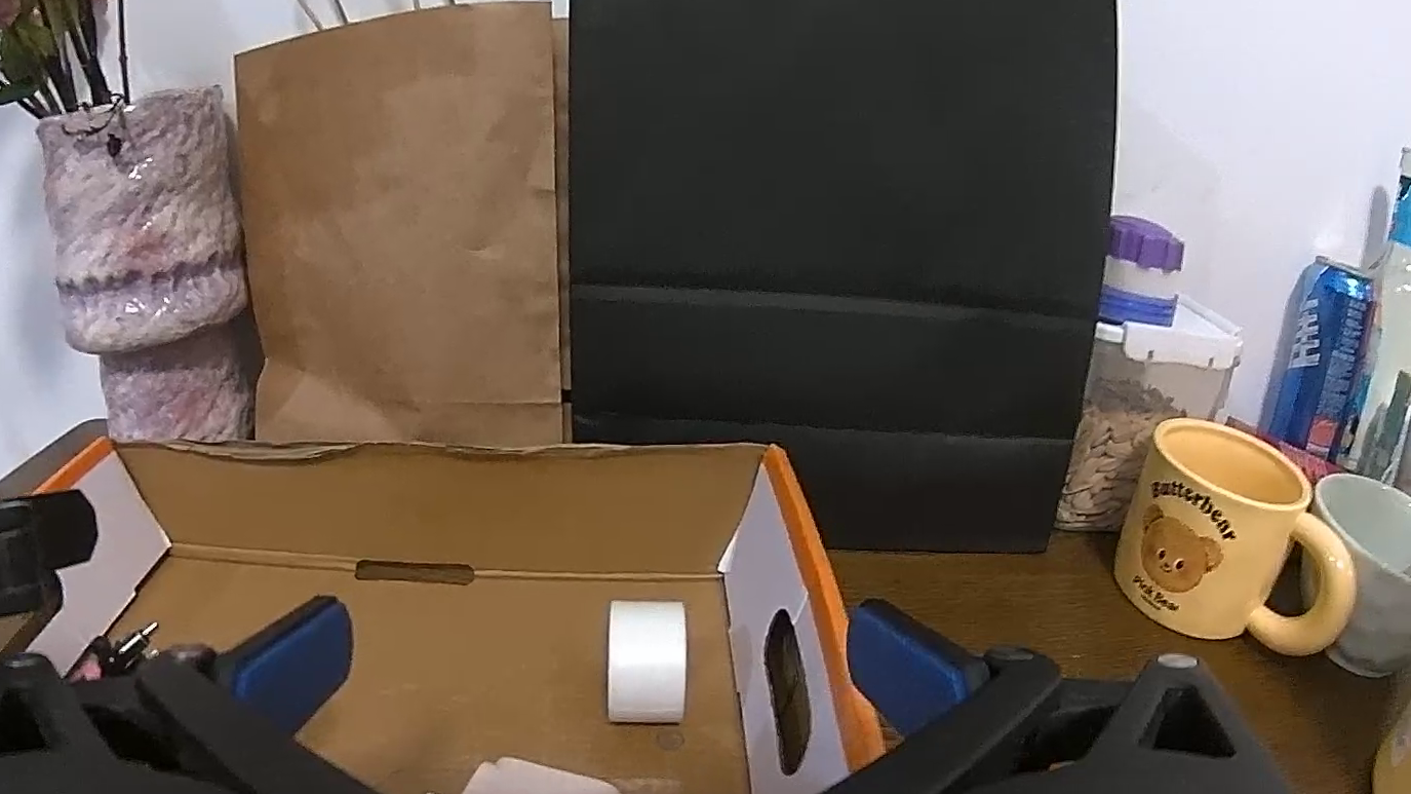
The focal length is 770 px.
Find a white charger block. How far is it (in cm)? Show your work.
Location: (642, 631)
Endpoints: (608, 662), (687, 662)
Size in the image = 687 - 608 = 79 px
Real size: about 2.7 cm
Distance = focal length * real size / size in the image = 770 * 2.7 / 79 = 26.3 cm
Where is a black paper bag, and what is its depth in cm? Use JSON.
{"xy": [843, 185], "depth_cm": 31.1}
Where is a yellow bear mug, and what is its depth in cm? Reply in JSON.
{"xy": [1218, 509], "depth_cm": 26.0}
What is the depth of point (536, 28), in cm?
36.1
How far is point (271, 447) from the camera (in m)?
0.34
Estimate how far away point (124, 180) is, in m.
0.35
